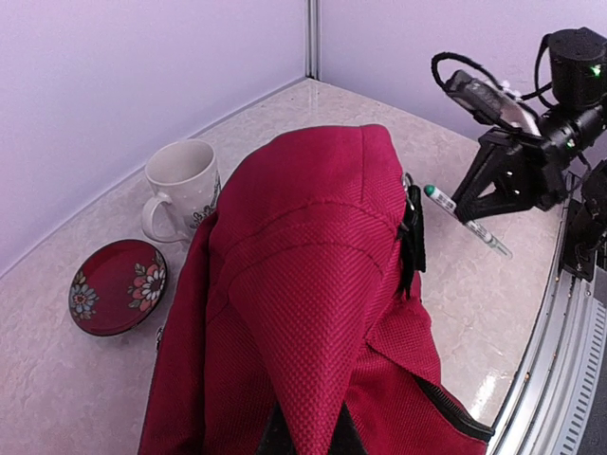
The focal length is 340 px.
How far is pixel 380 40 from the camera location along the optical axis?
0.725m

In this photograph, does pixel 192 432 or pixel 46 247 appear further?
pixel 46 247

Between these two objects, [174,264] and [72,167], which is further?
[72,167]

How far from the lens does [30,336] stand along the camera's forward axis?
362mm

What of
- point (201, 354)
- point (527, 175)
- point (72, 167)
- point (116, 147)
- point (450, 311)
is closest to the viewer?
point (201, 354)

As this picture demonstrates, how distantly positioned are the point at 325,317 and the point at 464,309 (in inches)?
15.44

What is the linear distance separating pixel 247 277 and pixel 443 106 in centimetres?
79.9

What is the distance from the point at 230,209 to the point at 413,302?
83 mm

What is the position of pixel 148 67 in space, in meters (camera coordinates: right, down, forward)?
(-0.292, -0.301, 0.533)

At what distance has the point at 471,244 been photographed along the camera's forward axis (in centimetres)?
46.6

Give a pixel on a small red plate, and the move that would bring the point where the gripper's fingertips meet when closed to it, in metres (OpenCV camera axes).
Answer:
[116,286], offset (-0.267, 0.032, 0.323)

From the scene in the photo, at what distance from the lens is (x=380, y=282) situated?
0.088m

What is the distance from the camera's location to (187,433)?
0.092 metres

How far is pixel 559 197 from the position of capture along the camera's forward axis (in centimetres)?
24.4

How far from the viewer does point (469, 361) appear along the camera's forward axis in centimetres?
34.6

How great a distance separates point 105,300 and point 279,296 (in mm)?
430

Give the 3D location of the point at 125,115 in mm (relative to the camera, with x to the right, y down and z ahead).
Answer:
(-337, -213, 547)

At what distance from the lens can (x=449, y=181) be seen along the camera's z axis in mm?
565
